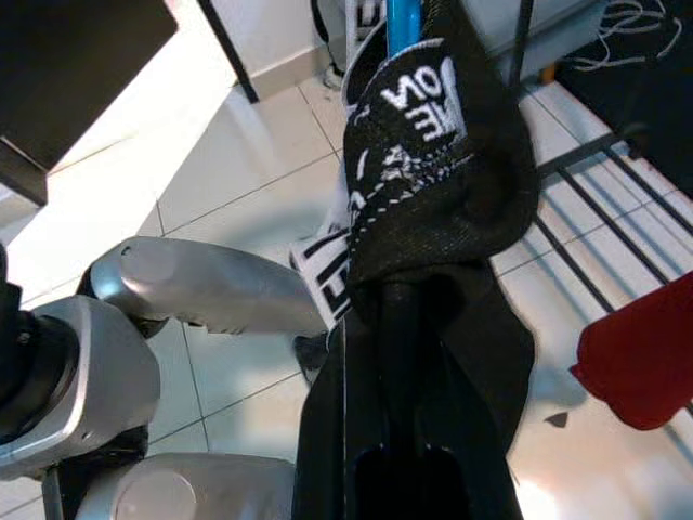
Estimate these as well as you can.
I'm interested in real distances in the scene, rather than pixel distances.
Operator: Please give distance of pixel (582, 128) from pixel (387, 405).
Robot: 114.8 centimetres
Operator: What is the distance between the camera and pixel (235, 281)?
Robot: 44.1 centimetres
Operator: farther from camera: pixel (425, 276) or pixel (540, 466)?
Robot: Pixel (540, 466)
Operator: In the actual world, pixel (425, 276) is how far from pixel (235, 281)?
Robot: 38.4 centimetres
Operator: quick q: pixel (582, 128) under 70 centimetres from the cam? Answer yes or no.
Robot: No
